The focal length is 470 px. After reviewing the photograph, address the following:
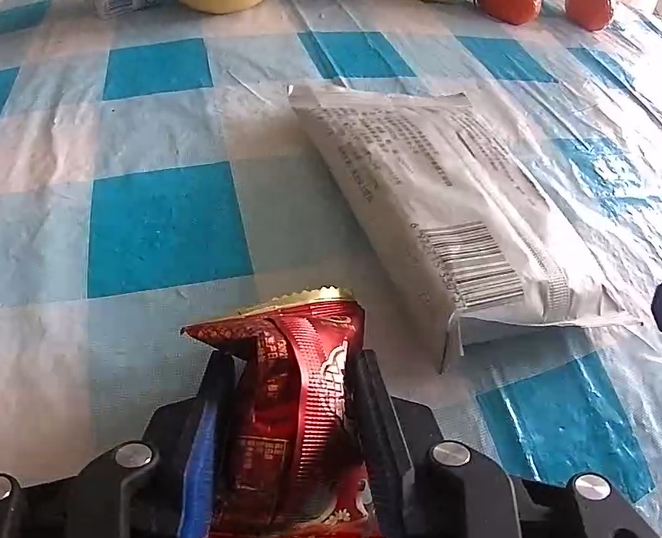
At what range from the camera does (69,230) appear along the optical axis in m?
0.150

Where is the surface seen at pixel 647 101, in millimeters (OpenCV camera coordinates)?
(248, -125, 290)

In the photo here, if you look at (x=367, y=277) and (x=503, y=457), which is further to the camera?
(x=367, y=277)

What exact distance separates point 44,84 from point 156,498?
226mm

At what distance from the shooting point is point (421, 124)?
0.605 feet

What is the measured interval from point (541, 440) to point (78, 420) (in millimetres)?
136

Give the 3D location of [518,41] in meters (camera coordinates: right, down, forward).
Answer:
(0.143, -0.166, 0.303)

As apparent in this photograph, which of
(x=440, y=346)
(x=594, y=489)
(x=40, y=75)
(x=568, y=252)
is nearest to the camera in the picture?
(x=594, y=489)

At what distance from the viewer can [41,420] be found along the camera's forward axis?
0.110 meters

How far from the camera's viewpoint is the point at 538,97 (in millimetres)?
255

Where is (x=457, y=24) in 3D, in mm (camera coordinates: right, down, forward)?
(95, -176, 302)

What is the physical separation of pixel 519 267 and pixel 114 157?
15.8cm

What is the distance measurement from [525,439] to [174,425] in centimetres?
10.2

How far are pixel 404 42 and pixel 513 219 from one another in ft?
0.552

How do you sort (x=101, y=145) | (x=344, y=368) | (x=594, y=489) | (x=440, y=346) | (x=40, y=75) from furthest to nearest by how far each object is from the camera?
(x=40, y=75), (x=101, y=145), (x=440, y=346), (x=344, y=368), (x=594, y=489)

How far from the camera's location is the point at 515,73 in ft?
0.881

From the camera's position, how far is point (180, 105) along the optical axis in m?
0.201

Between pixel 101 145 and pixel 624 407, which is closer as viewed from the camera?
pixel 624 407

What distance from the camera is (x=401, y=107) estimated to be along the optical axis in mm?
194

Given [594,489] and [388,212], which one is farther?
[388,212]

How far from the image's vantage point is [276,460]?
0.321ft

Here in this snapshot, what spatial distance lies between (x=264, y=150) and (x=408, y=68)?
11.3 cm

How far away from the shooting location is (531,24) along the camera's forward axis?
33.2cm
